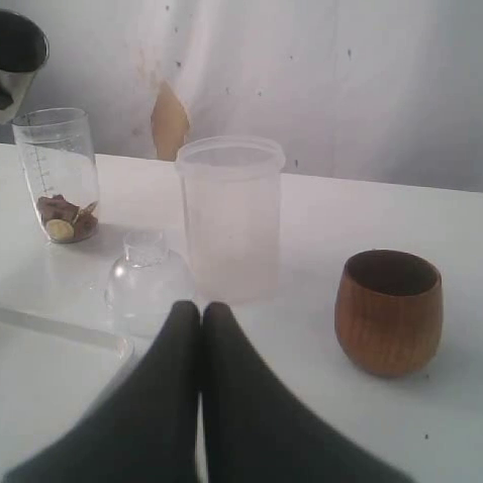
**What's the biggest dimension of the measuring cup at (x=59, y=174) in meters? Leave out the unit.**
0.160

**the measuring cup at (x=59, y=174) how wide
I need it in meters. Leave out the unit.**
0.081

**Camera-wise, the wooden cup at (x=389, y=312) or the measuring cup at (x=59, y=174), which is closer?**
wooden cup

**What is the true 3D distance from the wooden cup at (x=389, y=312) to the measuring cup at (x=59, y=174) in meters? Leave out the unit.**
0.377

